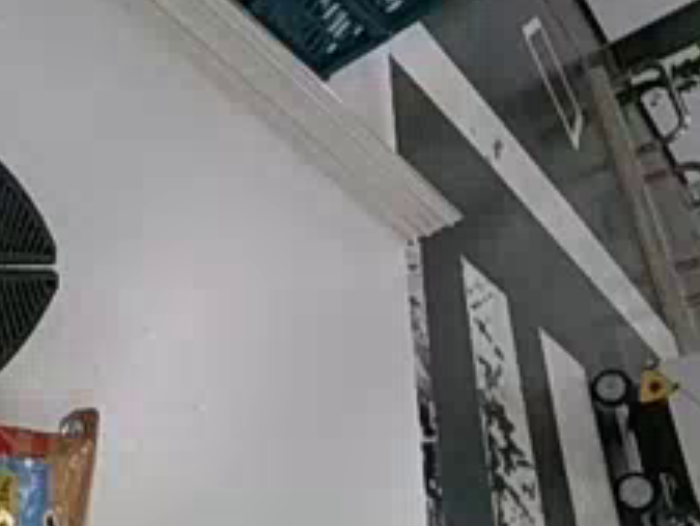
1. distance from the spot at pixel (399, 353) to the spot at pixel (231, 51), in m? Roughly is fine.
0.23 metres
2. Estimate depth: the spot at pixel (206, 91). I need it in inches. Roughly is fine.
16 inches
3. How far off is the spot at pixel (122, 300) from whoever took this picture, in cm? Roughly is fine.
29 centimetres
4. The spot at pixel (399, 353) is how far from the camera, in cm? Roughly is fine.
48 centimetres
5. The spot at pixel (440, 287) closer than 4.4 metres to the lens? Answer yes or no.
Yes
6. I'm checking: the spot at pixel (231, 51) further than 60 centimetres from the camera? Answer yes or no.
No
